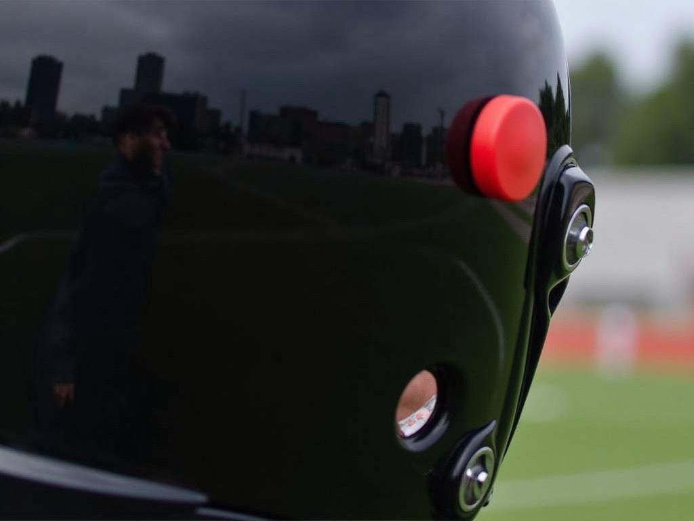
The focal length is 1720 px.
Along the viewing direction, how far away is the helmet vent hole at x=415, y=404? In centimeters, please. 41.4cm
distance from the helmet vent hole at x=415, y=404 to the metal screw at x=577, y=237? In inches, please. 2.3in
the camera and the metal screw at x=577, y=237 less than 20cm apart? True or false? False
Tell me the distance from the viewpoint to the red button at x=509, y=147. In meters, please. 0.391m
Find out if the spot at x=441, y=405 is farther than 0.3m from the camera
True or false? True
